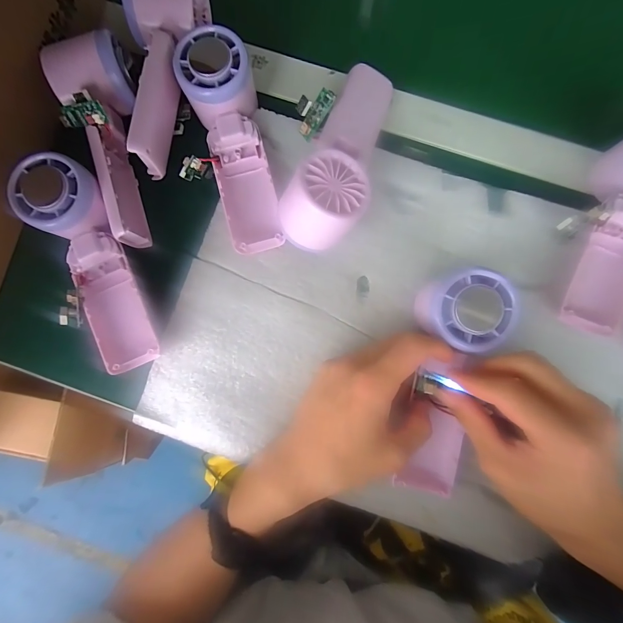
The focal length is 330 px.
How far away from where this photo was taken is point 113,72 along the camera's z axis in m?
0.254

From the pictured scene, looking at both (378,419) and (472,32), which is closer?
(378,419)

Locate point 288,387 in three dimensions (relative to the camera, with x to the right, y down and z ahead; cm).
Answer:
(-1.9, 6.1, 26.5)

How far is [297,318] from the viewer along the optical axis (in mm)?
268

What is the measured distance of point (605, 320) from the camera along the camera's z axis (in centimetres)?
24.8

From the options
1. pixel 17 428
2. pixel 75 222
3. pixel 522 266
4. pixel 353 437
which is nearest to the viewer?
pixel 353 437

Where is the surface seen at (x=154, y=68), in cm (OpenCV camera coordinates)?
(-11.7, -18.1, 24.6)

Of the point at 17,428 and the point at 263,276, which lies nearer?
the point at 263,276

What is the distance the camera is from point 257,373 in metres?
0.267

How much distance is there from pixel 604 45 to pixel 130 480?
147.2cm

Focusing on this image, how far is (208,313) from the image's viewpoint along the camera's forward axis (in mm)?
269

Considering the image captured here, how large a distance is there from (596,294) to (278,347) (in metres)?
0.247

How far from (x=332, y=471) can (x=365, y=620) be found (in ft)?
0.404

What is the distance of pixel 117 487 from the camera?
3.206 feet

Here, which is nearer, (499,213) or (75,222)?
(75,222)

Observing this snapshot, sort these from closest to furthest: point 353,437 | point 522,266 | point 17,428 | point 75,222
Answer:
point 353,437 → point 75,222 → point 522,266 → point 17,428

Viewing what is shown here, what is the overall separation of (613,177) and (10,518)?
148.6 cm

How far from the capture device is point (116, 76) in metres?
0.256

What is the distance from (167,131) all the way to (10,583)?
4.493 feet

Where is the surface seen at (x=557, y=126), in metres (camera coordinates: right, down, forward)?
(0.494, -0.372, 0.664)

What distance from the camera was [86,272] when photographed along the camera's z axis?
0.866ft

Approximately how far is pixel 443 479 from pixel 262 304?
19.1 centimetres

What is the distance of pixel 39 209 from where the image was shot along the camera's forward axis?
0.783ft
